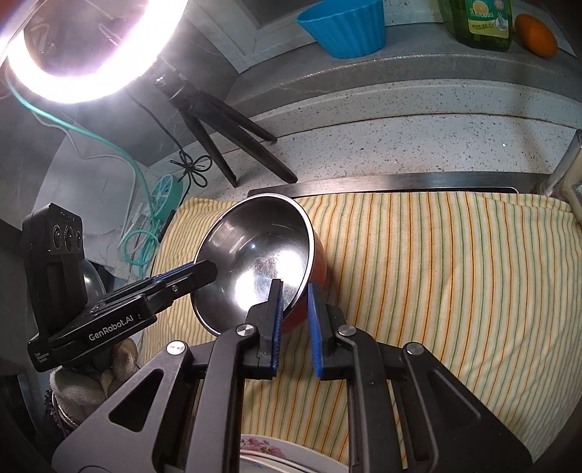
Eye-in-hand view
the point at (x=481, y=236) range from camera: 130 mm.
the point at (x=178, y=186) farther than the point at (x=312, y=375) by: 273 mm.
the point at (x=369, y=173) distance to camera: 238 mm.
depth reading for the point at (x=421, y=140): 216 mm.
the point at (x=166, y=354) depth estimate: 60 mm.
the point at (x=318, y=93) distance from the point at (x=312, y=375): 311 mm.
lens-to-point at (x=318, y=93) distance: 251 mm.
